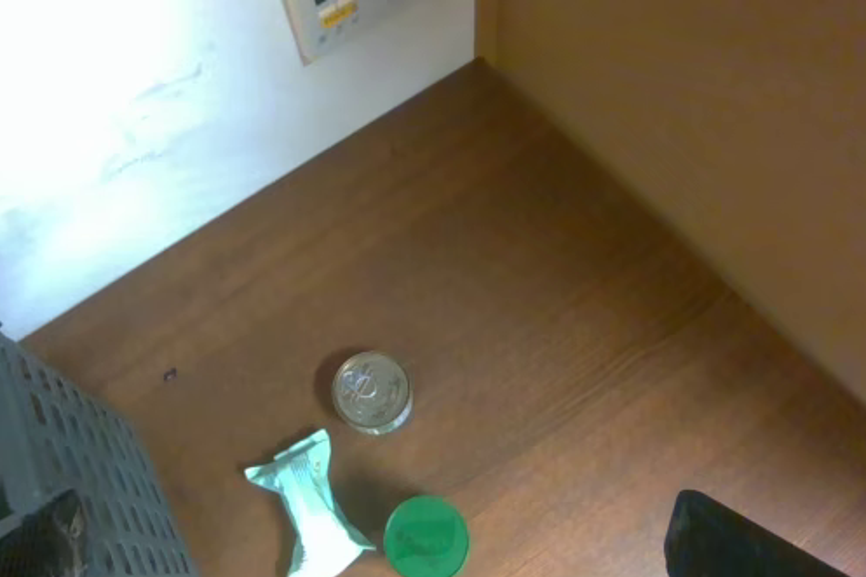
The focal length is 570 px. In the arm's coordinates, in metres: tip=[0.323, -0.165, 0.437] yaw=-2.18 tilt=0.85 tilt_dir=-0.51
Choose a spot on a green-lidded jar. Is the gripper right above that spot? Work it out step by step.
Green-lidded jar: pixel (427, 530)
Where the gripper would land: (436, 552)
Gap right in the image: about -0.006 m
Gap up in the image: about 0.016 m
Image right, in the arm's axes = (cos(yaw), sin(yaw)) = (cos(-2.18), sin(-2.18)) = (-0.572, -0.820)
Image up, in the arm's axes = (-sin(yaw), cos(yaw)) = (0.820, -0.572)
Move = gap right * image right + gap up * image up = -0.006 * (-0.572, -0.820) + 0.016 * (0.820, -0.572) = (0.017, -0.004) m
Target = tip + move = (0.323, -0.165) + (0.017, -0.004) = (0.340, -0.169) m
Distance to move = sqrt(0.017^2 + (-0.004)^2) = 0.017 m
Lined up (within 0.02 m)? 0.017 < 0.02, so yes
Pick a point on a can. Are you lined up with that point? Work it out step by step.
Can: pixel (373, 391)
Where the gripper would land: (436, 552)
Gap right in the image: about -0.057 m
Gap up in the image: about 0.142 m
Image right, in the arm's axes = (cos(yaw), sin(yaw)) = (cos(-2.18), sin(-2.18)) = (-0.572, -0.820)
Image up, in the arm's axes = (-sin(yaw), cos(yaw)) = (0.820, -0.572)
Move = gap right * image right + gap up * image up = -0.057 * (-0.572, -0.820) + 0.142 * (0.820, -0.572) = (0.149, -0.034) m
Target = tip + move = (0.323, -0.165) + (0.149, -0.034) = (0.472, -0.199) m
Distance to move = sqrt(0.149^2 + (-0.034)^2) = 0.153 m
Lined up (within 0.02 m)? 0.153 >= 0.02, so no
